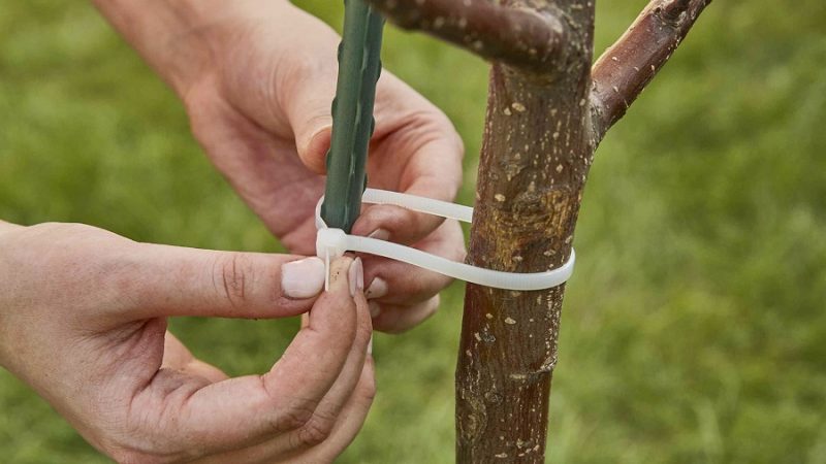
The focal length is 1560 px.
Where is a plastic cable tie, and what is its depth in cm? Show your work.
Pixel: (423, 259)
Edge pixels: (316, 222), (570, 277)
Span in the image = √((570 - 316)² + (277 - 222)²) = 260 px
Physical span ≈ 9.5 cm
Depth = focal length × physical span / span in the image = 1560 × 9.5 / 260 = 57.0 cm
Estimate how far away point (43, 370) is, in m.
0.61
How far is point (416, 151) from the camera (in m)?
0.68
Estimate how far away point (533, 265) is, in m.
0.54
